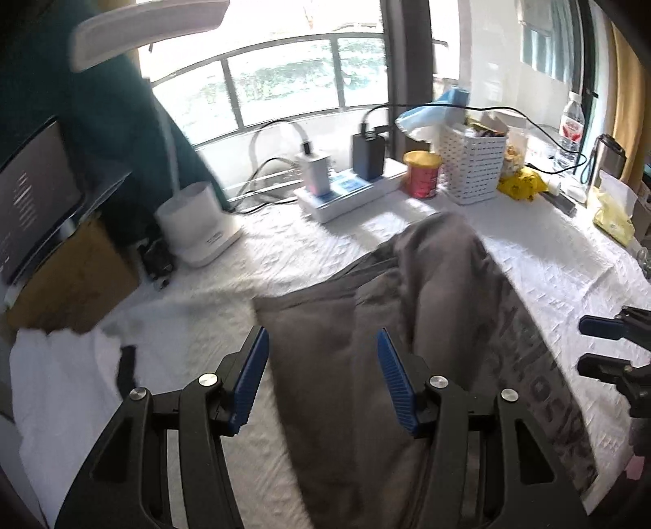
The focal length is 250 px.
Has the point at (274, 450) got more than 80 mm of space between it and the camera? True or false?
true

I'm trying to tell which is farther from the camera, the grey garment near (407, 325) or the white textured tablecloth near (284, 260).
the white textured tablecloth

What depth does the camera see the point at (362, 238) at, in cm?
30.9 cm

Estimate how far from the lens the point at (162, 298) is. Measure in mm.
266 mm

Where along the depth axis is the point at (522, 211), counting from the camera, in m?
0.307 m

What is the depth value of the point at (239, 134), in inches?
59.7 in

